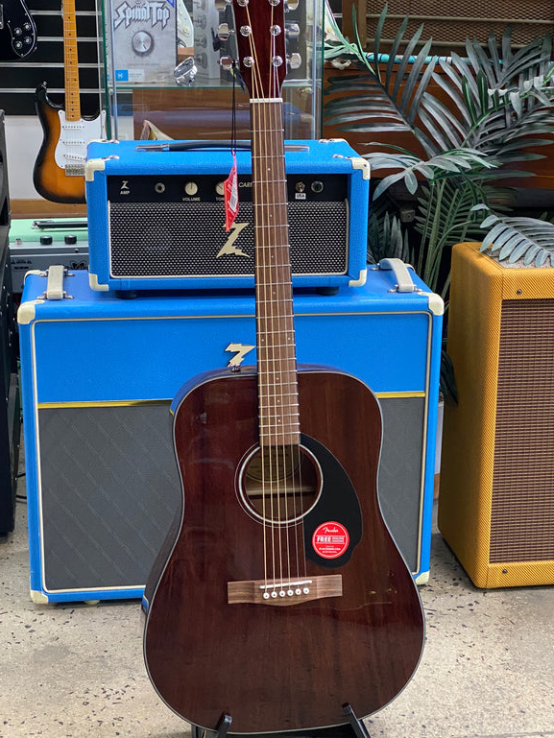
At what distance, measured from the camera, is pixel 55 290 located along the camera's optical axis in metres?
2.15

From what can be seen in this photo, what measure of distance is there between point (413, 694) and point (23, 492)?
1.26 metres

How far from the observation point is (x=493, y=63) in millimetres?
2489

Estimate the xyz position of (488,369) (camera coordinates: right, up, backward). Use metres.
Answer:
(0.44, 0.00, -2.19)

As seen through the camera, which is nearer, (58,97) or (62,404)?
(62,404)

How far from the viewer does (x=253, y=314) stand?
7.09 feet

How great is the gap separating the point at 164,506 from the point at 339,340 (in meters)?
0.51

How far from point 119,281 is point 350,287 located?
0.50 metres

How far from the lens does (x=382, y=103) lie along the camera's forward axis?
2597 mm

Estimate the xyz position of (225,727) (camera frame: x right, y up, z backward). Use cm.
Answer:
(-8, -59, -169)

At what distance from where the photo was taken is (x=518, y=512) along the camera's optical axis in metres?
2.27

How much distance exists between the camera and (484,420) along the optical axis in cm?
222

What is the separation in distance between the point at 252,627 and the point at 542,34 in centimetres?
161

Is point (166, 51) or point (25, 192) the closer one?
point (166, 51)

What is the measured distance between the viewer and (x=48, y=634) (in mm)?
2179

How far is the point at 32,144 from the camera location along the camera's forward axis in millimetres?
4221

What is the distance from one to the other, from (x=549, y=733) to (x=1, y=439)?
135 cm

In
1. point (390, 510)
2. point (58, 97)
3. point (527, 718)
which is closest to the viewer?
point (527, 718)

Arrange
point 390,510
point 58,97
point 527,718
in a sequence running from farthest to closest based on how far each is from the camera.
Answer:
point 58,97 → point 390,510 → point 527,718

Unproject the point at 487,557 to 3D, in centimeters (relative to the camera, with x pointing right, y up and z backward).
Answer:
(46, -42, -230)

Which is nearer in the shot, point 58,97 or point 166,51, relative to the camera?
point 166,51

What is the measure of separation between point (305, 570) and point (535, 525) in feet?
2.60

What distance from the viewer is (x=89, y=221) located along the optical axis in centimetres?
208
